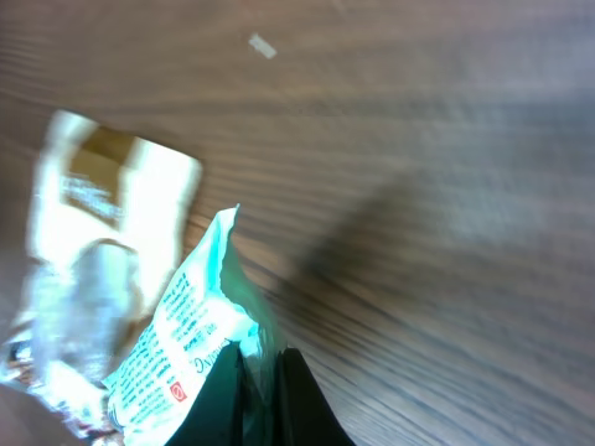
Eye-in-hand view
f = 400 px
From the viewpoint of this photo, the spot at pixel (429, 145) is 17.1 centimeters away.
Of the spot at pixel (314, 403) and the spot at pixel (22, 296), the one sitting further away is the spot at pixel (22, 296).
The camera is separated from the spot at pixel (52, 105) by 32.2 centimeters.
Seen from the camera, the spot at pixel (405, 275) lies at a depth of 18.0 centimeters.
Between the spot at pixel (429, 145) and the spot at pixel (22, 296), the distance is 39.5 centimeters.
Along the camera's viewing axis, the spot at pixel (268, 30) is 20.8 centimeters out.
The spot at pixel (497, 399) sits 16.5 centimeters from the camera.
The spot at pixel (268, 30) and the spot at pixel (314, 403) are 19.3 centimeters apart.
